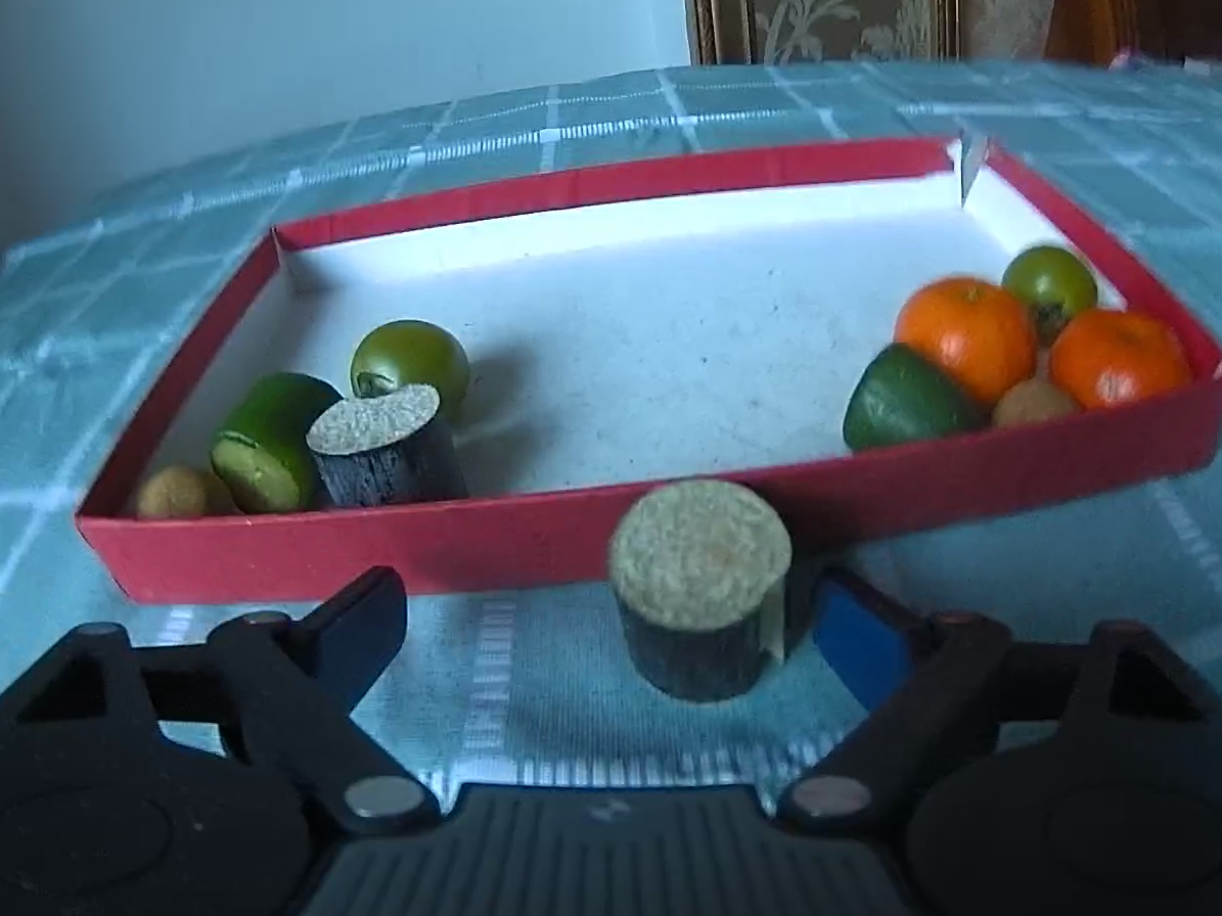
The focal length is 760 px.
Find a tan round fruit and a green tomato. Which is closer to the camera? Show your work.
Tan round fruit: pixel (1037, 398), depth ≈ 17.3 cm
Green tomato: pixel (406, 352), depth ≈ 21.4 cm
Compare the depths: 17.3 < 21.4
Closer: tan round fruit
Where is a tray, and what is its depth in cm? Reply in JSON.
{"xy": [690, 315], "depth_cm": 26.8}
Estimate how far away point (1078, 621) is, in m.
0.144
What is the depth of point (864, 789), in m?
0.061
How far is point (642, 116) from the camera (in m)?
0.503
